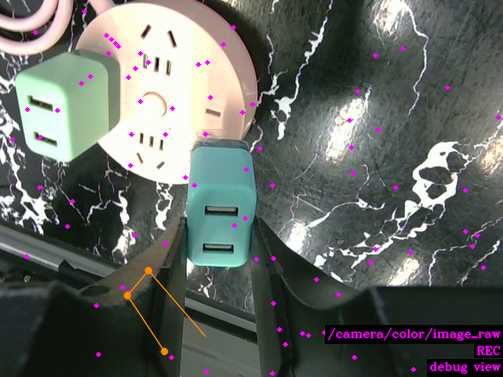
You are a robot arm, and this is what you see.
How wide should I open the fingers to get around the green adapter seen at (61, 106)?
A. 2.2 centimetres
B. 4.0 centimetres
B
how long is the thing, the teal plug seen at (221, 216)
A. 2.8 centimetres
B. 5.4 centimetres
B
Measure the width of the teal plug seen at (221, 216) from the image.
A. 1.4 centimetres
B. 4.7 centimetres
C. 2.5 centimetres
C
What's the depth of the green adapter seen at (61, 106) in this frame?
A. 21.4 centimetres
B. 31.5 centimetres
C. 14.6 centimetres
C
